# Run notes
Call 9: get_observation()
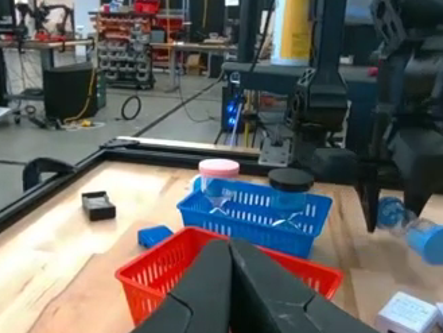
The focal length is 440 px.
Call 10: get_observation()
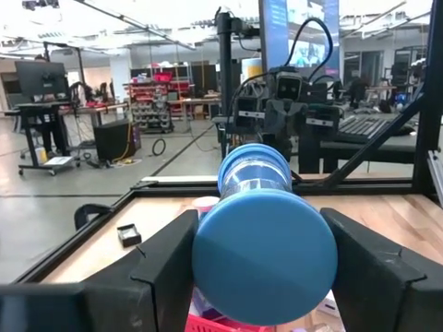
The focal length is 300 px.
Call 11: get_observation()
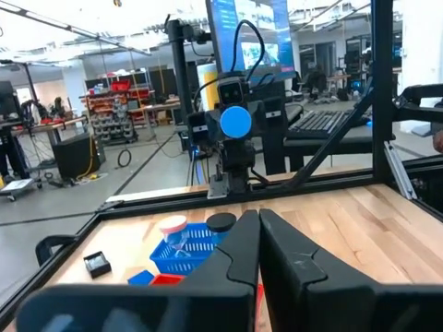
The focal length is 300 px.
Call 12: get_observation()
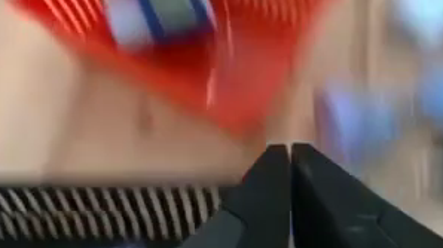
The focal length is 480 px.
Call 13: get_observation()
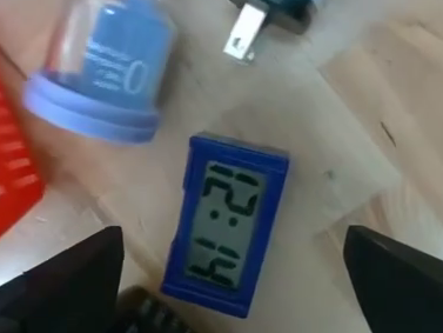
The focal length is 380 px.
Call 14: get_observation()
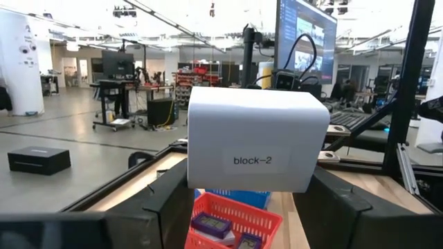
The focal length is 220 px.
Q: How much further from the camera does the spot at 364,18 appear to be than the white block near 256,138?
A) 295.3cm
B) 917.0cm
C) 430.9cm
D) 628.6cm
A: C
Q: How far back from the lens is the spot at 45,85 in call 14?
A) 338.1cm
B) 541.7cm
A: B
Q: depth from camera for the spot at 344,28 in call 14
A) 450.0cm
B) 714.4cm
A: A
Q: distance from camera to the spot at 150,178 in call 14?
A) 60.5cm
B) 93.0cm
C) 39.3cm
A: A
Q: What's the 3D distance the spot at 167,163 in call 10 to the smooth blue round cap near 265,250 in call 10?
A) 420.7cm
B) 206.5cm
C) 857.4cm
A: A
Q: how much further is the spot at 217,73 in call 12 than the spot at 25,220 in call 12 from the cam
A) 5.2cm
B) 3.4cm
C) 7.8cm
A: A
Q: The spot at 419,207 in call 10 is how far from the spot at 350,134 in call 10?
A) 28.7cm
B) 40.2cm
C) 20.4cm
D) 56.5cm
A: B
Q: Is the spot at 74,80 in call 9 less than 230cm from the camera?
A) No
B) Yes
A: A
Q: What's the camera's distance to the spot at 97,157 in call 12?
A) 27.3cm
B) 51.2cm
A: A
